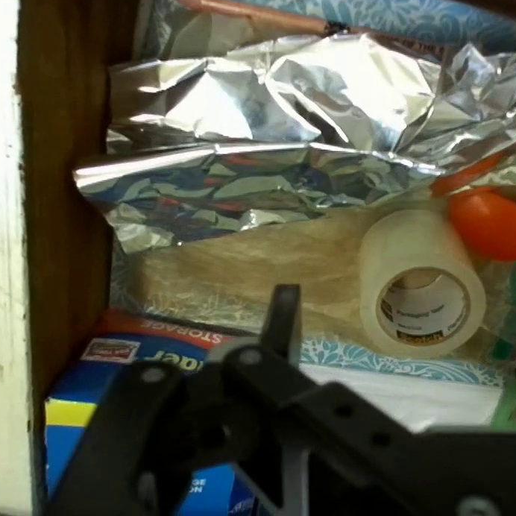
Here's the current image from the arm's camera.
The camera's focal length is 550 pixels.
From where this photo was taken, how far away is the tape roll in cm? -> 27.1 centimeters
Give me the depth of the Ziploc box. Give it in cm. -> 28.9 centimeters
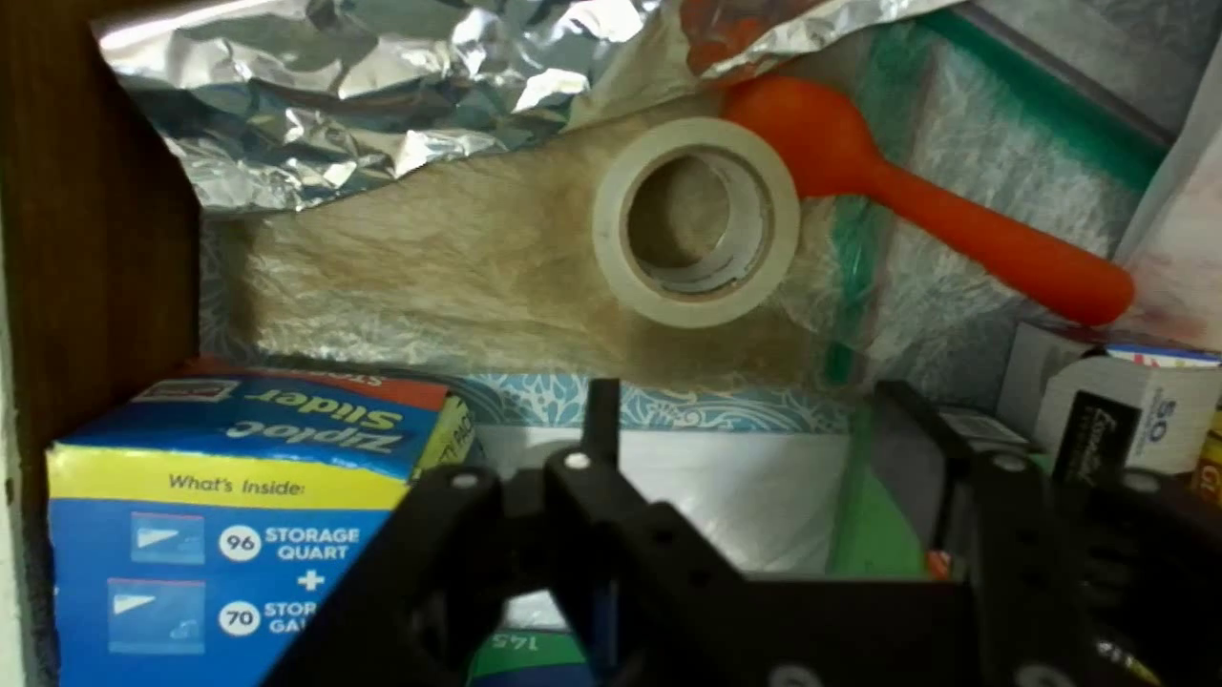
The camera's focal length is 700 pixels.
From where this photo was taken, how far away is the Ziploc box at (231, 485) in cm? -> 18.6 centimeters
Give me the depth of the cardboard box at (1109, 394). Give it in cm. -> 20.6 centimeters
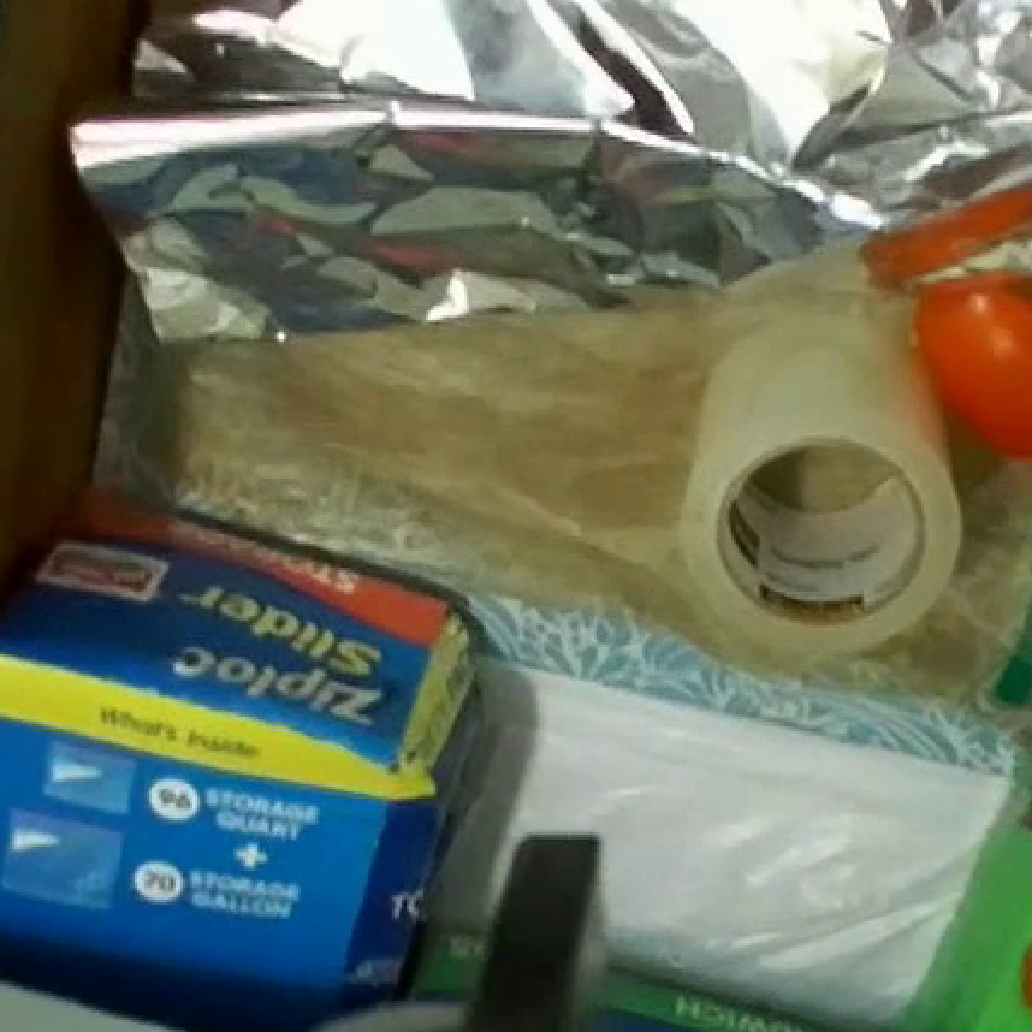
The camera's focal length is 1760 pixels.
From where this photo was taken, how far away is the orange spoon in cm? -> 38.1 centimeters
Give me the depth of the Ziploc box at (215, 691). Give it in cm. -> 36.9 centimeters
